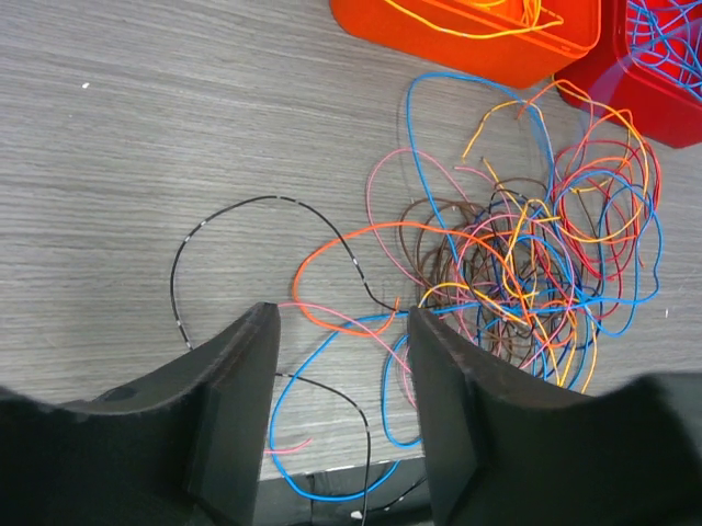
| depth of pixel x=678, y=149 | 42.2 centimetres. |
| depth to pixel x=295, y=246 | 26.3 centimetres. |
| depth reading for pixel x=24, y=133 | 21.3 centimetres. |
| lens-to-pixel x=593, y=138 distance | 37.4 centimetres. |
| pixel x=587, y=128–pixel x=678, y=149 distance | 12.9 centimetres. |
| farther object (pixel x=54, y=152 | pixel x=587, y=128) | Pixel x=587, y=128. |
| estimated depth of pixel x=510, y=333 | 32.3 centimetres. |
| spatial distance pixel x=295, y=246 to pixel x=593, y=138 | 28.8 centimetres. |
